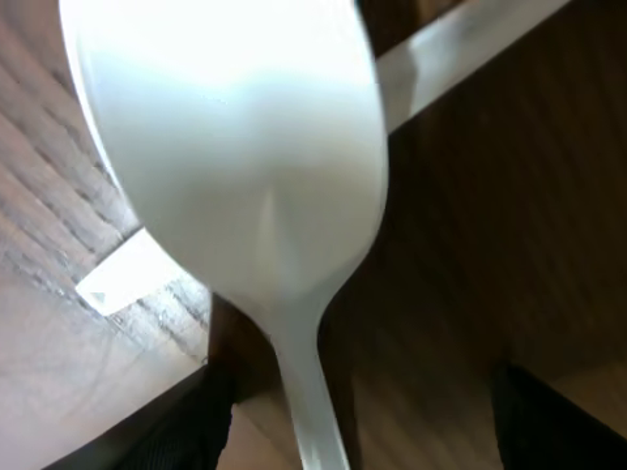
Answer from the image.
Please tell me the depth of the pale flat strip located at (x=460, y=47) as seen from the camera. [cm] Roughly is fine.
6 centimetres
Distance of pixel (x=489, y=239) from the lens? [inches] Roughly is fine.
3 inches
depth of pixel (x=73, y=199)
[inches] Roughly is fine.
3 inches
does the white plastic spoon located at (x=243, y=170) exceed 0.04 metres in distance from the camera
yep
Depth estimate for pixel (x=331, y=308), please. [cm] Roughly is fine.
9 centimetres
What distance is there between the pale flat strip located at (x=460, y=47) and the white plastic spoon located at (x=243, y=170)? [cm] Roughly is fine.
4 centimetres
